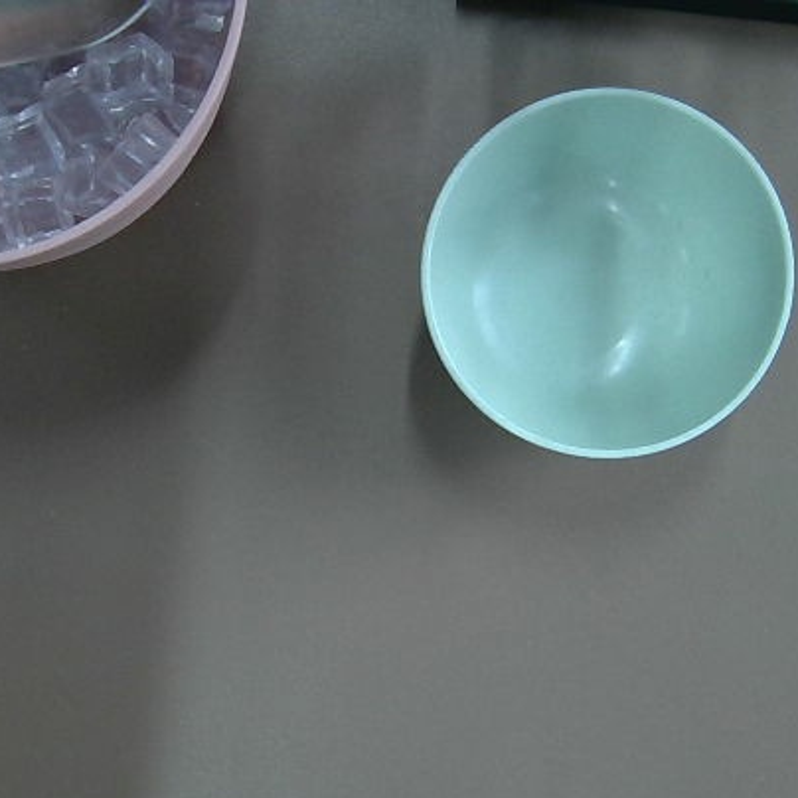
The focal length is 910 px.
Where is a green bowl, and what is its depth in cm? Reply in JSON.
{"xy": [607, 267], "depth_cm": 38.6}
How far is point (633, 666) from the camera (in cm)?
39.2
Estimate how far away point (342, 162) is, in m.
0.39
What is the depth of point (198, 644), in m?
0.39
